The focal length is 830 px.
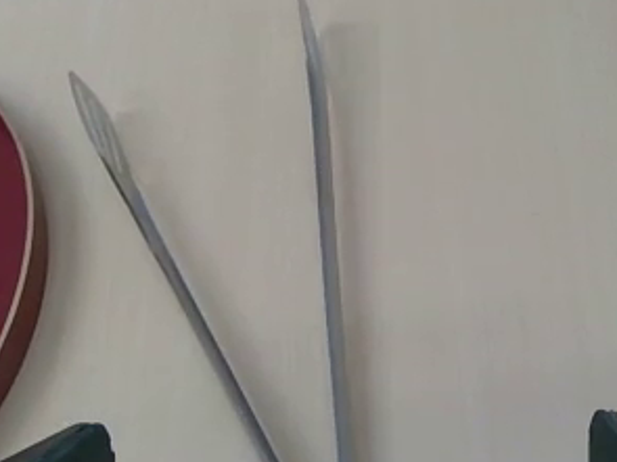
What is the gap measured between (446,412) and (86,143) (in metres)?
0.246

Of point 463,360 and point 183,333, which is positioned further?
point 183,333

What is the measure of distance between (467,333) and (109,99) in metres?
0.243

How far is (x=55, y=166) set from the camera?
450 mm

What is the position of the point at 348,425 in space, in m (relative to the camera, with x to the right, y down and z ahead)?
(0.016, 0.078, 0.328)

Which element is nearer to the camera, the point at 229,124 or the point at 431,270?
the point at 431,270

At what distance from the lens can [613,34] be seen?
387 millimetres

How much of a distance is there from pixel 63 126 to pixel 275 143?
126 mm

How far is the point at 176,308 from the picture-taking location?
0.383 meters

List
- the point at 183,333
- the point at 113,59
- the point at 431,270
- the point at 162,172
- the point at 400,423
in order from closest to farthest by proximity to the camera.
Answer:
the point at 400,423 → the point at 431,270 → the point at 183,333 → the point at 162,172 → the point at 113,59

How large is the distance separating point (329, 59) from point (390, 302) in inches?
5.63

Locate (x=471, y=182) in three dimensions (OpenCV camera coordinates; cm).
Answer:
(7.3, -2.1, 36.8)

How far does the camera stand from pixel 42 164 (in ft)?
1.488

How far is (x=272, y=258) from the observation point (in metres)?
0.380

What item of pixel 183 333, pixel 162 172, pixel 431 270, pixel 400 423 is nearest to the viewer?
pixel 400 423

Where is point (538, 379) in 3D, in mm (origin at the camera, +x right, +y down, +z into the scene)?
(90, 58, 313)

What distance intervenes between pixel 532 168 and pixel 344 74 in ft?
0.367

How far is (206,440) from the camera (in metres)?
0.344

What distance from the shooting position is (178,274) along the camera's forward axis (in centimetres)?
39.0

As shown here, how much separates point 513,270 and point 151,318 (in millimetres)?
165

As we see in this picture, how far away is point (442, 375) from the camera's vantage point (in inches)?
12.85

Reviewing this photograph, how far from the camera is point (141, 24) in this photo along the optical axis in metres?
0.487

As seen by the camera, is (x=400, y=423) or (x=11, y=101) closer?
(x=400, y=423)
